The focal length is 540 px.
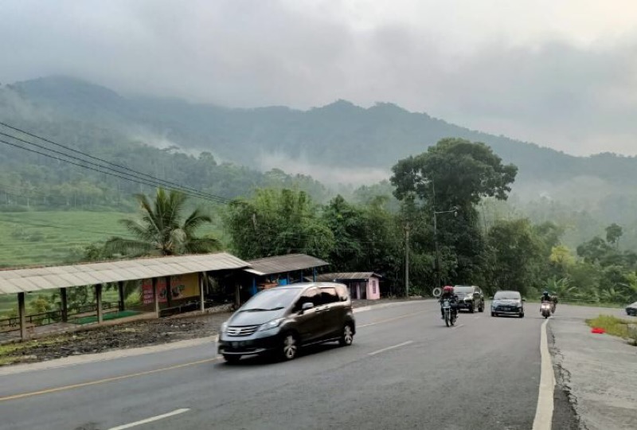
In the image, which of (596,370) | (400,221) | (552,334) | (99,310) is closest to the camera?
(596,370)

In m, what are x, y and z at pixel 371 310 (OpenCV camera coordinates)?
(3.56, 6.39, 36.50)

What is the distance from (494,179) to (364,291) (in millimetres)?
25670

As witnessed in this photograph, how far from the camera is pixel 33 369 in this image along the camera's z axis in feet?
45.4

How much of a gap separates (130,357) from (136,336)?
20.3ft

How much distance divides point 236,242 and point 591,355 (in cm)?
3995

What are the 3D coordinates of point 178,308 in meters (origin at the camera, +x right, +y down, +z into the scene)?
(-8.06, 5.39, 31.33)

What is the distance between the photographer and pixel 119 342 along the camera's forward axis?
63.5ft

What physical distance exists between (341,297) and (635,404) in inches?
335

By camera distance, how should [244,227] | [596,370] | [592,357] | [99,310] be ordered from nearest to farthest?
[596,370] → [592,357] → [99,310] → [244,227]

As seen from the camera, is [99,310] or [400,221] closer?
[99,310]

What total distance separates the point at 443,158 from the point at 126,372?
59882 millimetres

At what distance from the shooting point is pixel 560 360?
12.4m

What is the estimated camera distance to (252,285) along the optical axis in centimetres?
3672

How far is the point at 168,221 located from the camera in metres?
36.4

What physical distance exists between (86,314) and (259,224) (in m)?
21.4

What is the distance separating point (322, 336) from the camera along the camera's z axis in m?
14.0

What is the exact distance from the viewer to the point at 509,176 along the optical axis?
68938 millimetres

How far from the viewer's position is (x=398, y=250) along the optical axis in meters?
59.5

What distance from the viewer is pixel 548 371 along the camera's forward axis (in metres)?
10.7

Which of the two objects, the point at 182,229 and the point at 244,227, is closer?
the point at 182,229

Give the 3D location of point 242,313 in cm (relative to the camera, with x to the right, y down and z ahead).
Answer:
(-182, 236, 1302)

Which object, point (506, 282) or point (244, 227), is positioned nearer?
point (244, 227)
